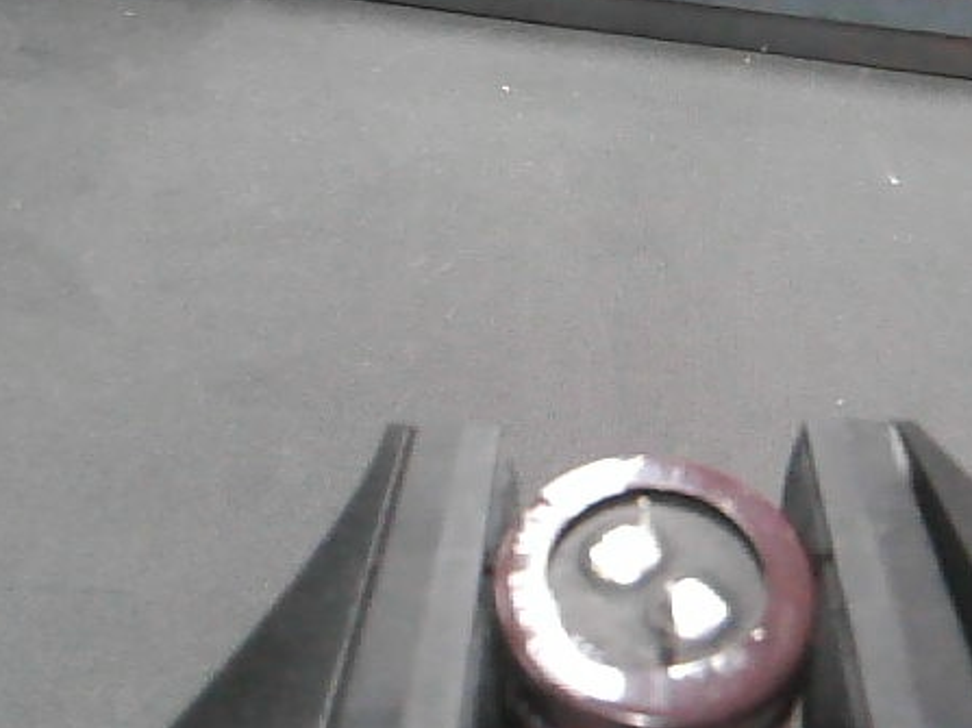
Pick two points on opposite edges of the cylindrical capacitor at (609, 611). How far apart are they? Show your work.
Physical size: about 2.5 cm
Opposite edges: (499, 611), (812, 611)
Size in pixels = 812 - 499 = 313 px
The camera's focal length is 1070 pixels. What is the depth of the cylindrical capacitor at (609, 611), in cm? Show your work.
Distance = focal length * physical size / size in pixels = 1070 * 2.5 / 313 = 8.5 cm
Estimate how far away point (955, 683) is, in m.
0.078
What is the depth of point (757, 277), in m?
0.684
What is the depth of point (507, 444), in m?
0.552
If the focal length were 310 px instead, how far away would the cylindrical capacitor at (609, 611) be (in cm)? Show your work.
Distance = focal length * physical size / size in pixels = 310 * 2.5 / 313 = 2.5 cm
